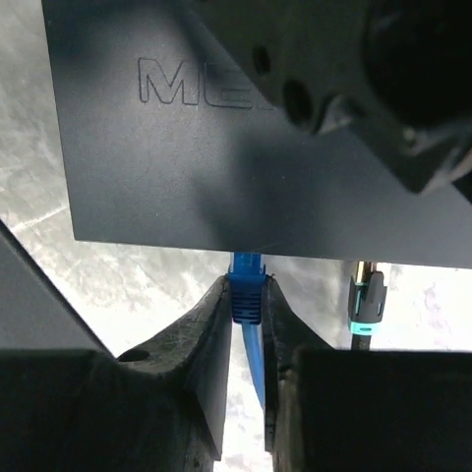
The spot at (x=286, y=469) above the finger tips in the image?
no

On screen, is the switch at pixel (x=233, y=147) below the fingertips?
no

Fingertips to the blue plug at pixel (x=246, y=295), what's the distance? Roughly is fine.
1cm

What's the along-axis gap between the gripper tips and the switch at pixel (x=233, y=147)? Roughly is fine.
1cm

